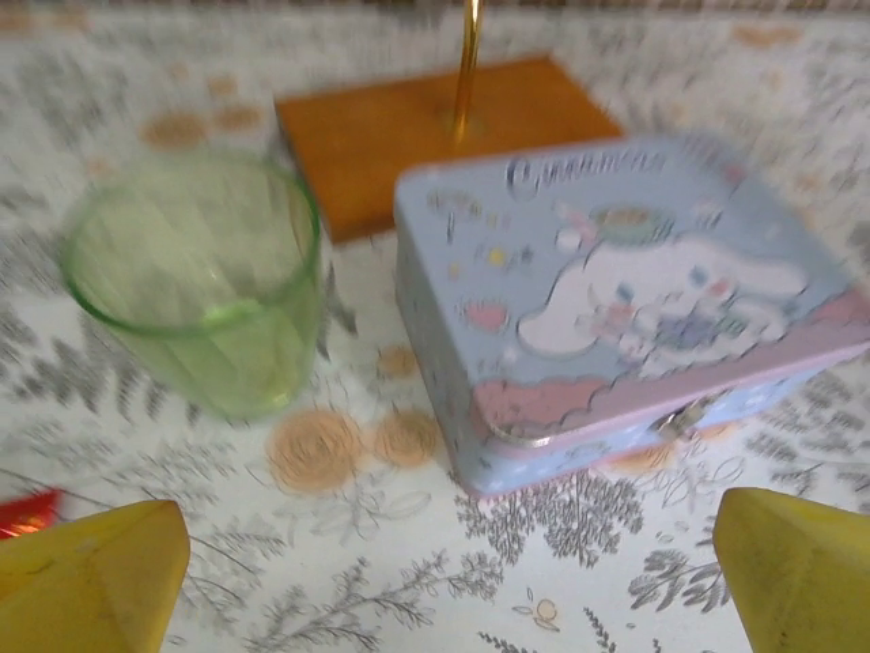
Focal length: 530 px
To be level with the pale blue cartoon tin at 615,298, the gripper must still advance 0.12 metres.
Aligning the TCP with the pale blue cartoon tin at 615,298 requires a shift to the right.
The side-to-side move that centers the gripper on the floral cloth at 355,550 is 0.04 metres to the left.
